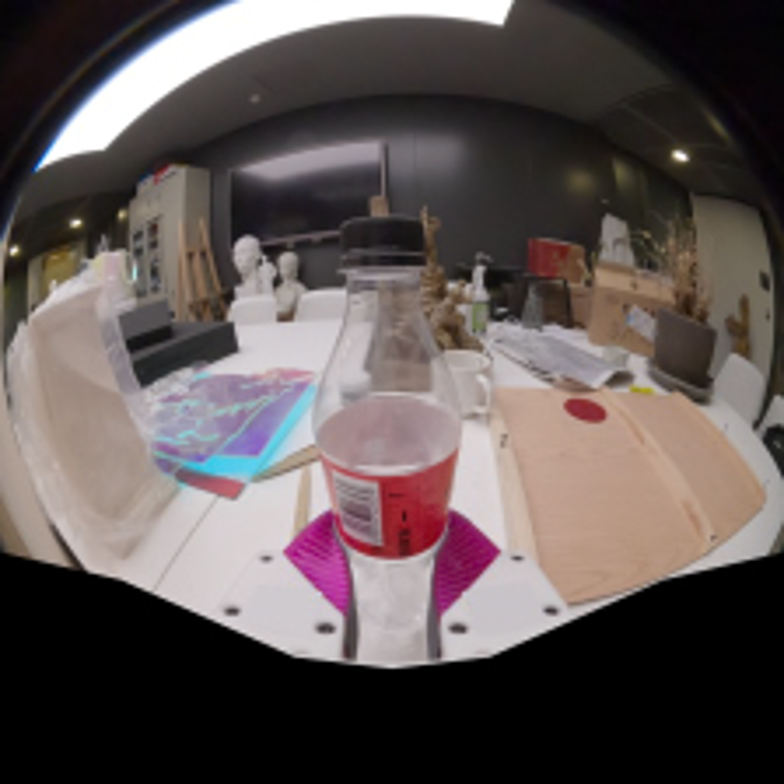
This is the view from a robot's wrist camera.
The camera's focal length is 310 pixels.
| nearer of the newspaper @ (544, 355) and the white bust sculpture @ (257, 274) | the newspaper |
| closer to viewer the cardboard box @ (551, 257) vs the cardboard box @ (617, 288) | the cardboard box @ (617, 288) |
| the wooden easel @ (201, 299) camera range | 2208 mm |
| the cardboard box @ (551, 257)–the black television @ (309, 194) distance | 1988 mm |
